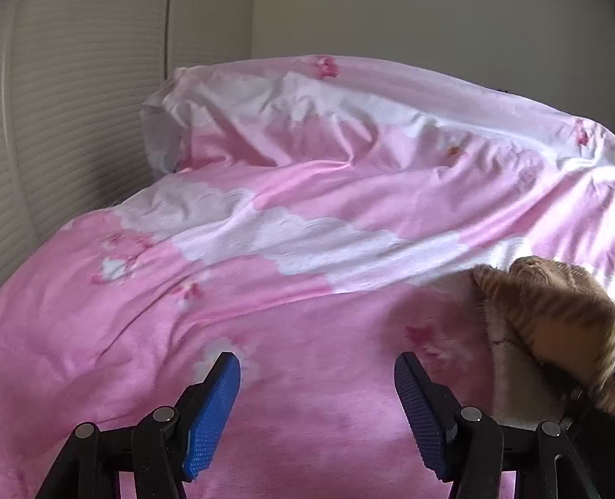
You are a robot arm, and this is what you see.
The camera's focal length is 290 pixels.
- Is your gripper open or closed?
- Open
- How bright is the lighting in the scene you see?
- Dim, with soft shadows
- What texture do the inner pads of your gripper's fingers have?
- Small raised dots or bumps
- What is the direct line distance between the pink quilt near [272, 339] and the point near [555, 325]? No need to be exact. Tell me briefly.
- Somewhere around 22 centimetres.
